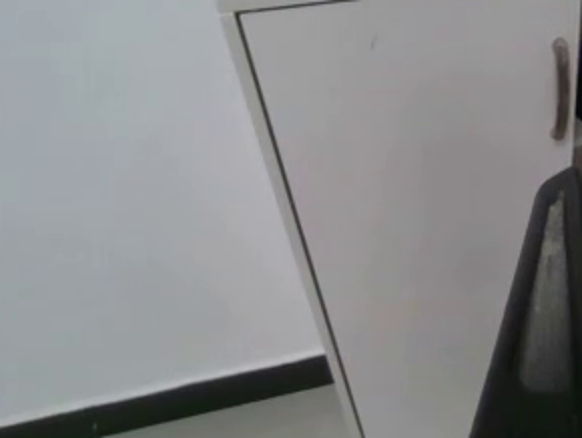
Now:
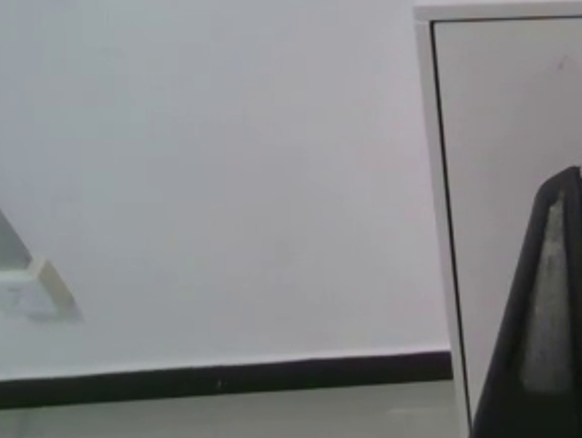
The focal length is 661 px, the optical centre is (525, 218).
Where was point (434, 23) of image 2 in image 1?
[239, 14]
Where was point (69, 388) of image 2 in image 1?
out of view
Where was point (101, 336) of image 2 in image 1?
out of view
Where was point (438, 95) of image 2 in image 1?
[256, 84]
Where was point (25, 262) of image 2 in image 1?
out of view
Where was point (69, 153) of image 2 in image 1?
out of view
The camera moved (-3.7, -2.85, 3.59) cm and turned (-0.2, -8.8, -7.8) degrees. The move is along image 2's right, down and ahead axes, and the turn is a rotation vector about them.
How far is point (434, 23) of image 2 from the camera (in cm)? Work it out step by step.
Match in image 1: (239, 14)
Lens distortion: small
With the camera's turn undone = (239, 14) rotated by (0.2, 8.8, 7.8) degrees = (381, -7)
Parallax in x = 381 − 434 = -53 px
Pixels from centre = 381 − 525 = -144 px
Depth = (focal length × move right − pixels from centre × move ahead) / parallax = (661 × (-3.7) − (-144) × 3.59) / (-53) = (-2445.7 − (-516.96)) / (-53) = -1928.74 / (-53) = 36.4 cm
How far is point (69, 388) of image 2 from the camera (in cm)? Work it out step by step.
Match in image 1: out of view, so can't triangulate
Depth ≈ 92.5 cm
